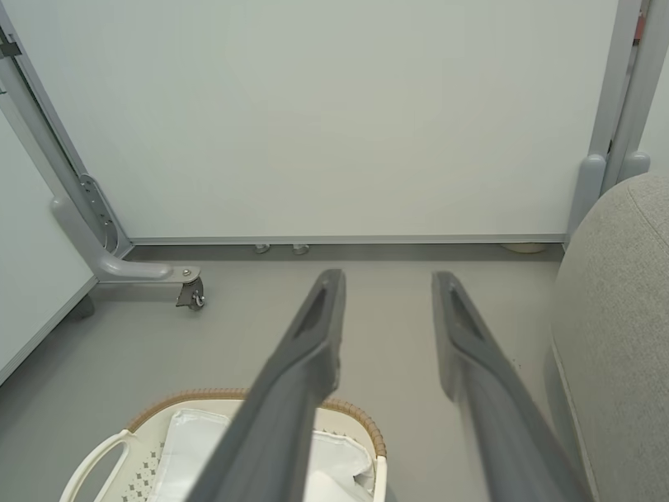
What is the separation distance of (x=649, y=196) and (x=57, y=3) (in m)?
0.913

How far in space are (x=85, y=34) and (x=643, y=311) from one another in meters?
0.907

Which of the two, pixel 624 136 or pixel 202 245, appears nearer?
pixel 624 136

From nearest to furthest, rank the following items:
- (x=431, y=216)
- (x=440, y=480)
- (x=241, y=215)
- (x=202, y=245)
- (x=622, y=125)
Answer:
(x=440, y=480) → (x=622, y=125) → (x=431, y=216) → (x=241, y=215) → (x=202, y=245)

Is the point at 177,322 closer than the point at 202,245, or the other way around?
the point at 177,322

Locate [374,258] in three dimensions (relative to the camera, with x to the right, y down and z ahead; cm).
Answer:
(9.3, 1.5, 92.7)

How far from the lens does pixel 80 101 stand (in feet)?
2.721

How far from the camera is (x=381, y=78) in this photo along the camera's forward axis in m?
0.670

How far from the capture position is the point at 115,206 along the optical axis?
970 mm

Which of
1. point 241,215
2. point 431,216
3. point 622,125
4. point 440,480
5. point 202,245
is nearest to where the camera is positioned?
point 440,480

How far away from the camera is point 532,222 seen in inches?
29.40

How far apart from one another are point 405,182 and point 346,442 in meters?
0.483

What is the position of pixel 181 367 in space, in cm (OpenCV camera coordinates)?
(-27.8, 21.4, 75.7)

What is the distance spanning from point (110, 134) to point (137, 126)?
68 millimetres

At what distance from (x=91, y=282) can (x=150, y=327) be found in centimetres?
15.7

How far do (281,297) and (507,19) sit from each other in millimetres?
634

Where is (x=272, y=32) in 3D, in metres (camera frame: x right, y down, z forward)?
(-0.095, -0.342, 0.669)

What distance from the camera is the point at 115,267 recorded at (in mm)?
884

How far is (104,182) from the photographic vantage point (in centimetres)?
93.3

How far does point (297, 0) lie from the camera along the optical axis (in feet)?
2.080

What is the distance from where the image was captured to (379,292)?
2.718 feet

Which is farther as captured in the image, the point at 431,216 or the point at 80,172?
the point at 80,172

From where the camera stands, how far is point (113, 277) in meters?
0.888
